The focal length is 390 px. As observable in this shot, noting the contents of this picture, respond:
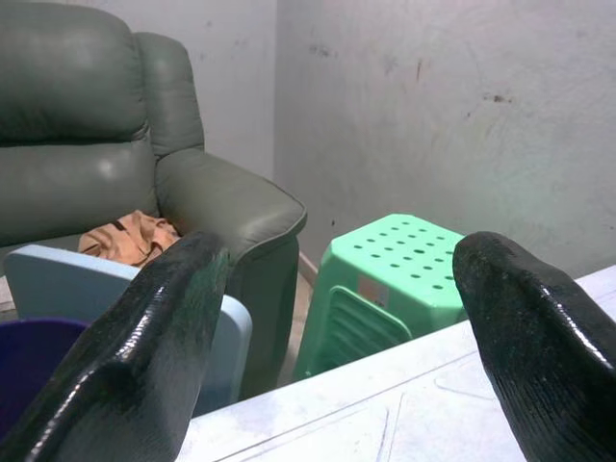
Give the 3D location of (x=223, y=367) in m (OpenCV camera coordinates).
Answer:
(-0.102, 0.173, 0.472)

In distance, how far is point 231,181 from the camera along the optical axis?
971 mm

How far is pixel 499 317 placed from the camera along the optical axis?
0.079 m

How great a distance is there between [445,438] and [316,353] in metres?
0.600

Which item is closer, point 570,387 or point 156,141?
point 570,387

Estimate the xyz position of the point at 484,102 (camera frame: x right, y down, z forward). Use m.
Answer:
(0.359, -0.248, 0.784)

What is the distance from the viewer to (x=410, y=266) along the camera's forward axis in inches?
26.13

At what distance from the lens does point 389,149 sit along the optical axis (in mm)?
1030

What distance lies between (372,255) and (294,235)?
0.742 ft

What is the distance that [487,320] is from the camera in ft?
0.277

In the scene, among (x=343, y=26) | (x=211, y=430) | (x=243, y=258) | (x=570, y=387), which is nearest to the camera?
(x=570, y=387)

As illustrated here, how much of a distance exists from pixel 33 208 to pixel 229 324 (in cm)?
80.0

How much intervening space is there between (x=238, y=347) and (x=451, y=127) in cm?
66.9

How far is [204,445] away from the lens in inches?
7.13

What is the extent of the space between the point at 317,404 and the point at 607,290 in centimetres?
31.7

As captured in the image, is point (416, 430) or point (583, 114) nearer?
point (416, 430)

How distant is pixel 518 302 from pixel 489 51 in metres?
0.839

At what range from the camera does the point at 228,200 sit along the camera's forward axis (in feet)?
2.959

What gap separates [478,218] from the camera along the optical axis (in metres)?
0.831

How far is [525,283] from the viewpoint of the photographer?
7.1 cm

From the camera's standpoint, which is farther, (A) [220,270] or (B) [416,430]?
(B) [416,430]

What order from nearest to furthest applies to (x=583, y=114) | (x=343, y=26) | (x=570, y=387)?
(x=570, y=387) < (x=583, y=114) < (x=343, y=26)

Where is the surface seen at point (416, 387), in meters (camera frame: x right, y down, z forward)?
(0.064, 0.096, 0.228)
